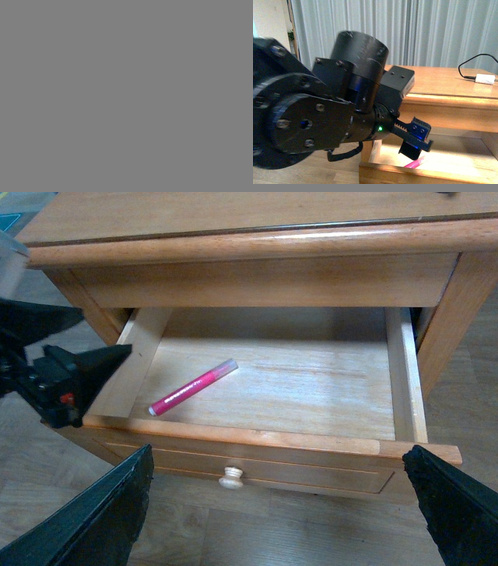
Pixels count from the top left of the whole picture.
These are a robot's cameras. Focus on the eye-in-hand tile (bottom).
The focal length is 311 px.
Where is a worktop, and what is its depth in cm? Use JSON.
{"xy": [234, 210], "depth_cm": 27.1}
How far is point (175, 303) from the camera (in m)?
0.34
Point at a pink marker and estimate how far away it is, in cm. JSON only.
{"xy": [193, 387], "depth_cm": 41.0}
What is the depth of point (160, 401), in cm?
40.4
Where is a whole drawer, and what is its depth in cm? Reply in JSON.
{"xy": [272, 440], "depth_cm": 24.8}
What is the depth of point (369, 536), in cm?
53.9
